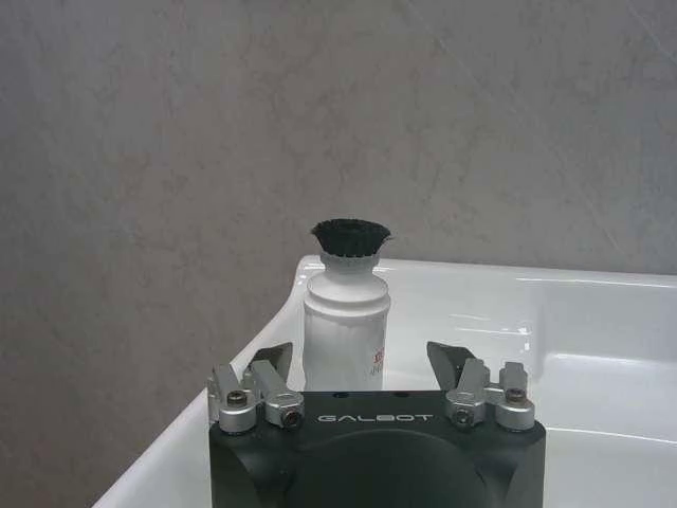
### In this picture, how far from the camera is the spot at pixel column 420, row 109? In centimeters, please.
35.2 cm.

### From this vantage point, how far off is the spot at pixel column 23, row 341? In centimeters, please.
56.5 cm.

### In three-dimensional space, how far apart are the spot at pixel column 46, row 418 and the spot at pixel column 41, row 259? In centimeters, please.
25.8 cm.

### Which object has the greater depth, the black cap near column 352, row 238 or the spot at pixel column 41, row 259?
The spot at pixel column 41, row 259.

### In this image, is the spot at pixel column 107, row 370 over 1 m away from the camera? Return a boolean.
False

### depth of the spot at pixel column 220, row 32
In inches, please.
14.8 in.

